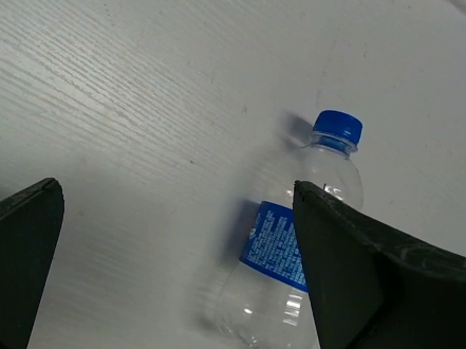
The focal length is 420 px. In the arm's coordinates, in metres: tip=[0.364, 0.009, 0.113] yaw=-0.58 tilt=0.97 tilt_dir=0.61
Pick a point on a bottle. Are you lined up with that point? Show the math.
Bottle: at (263, 309)
Going straight down, the gripper lands at: (99, 171)
Error right in the picture ≈ 0.086 m
Error up in the picture ≈ -0.081 m
Picture right, in the arm's axes = (cos(yaw), sin(yaw)) = (cos(-0.58), sin(-0.58)) = (0.836, -0.548)
Picture up, in the arm's axes = (-sin(yaw), cos(yaw)) = (0.548, 0.836)
Move = error right × picture right + error up × picture up = 0.086 × (0.836, -0.548) + (-0.081) × (0.548, 0.836) = (0.028, -0.115) m
Goal = tip + move = (0.364, 0.009) + (0.028, -0.115) = (0.392, -0.106) m
Length of the move = √(0.028² + (-0.115)²) = 0.118 m
Lined up (within 0.02 m)? 0.118 ≥ 0.02, so no
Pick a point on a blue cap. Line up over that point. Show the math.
Blue cap: at (338, 124)
Going straight down, the gripper lands at: (99, 171)
Error right in the picture ≈ 0.139 m
Error up in the picture ≈ 0.027 m
Picture right, in the arm's axes = (cos(yaw), sin(yaw)) = (cos(-0.58), sin(-0.58)) = (0.836, -0.548)
Picture up, in the arm's axes = (-sin(yaw), cos(yaw)) = (0.548, 0.836)
Move = error right × picture right + error up × picture up = 0.139 × (0.836, -0.548) + 0.027 × (0.548, 0.836) = (0.131, -0.054) m
Goal = tip + move = (0.364, 0.009) + (0.131, -0.054) = (0.495, -0.045) m
Length of the move = √(0.131² + (-0.054)²) = 0.142 m
Already lined up (within 0.02 m)? 0.142 ≥ 0.02, so no
